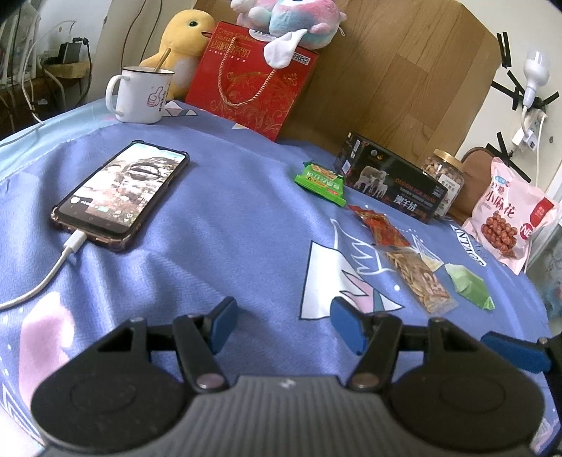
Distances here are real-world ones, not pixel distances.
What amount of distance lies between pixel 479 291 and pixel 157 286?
0.37 metres

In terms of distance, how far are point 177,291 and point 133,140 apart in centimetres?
21.2

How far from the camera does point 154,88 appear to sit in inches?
11.68

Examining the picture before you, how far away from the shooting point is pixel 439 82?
451 millimetres

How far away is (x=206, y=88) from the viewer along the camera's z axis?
42.5cm

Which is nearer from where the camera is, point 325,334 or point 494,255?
point 325,334

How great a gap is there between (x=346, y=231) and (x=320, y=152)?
0.29 meters

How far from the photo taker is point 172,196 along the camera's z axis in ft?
0.70

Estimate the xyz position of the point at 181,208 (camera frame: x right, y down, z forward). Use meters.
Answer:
(-0.089, -0.028, 0.207)

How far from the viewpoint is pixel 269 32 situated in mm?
367

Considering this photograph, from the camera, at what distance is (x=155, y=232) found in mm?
174

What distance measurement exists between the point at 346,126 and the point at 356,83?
4.25 inches

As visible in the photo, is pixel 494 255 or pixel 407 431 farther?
pixel 494 255

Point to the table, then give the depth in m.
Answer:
(228,196), 0.252 m

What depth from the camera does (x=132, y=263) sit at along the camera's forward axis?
144 mm

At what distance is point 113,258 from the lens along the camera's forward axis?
0.14m

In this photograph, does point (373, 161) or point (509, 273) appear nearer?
point (373, 161)

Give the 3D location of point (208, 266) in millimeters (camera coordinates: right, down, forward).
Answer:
(-55, 17, 175)
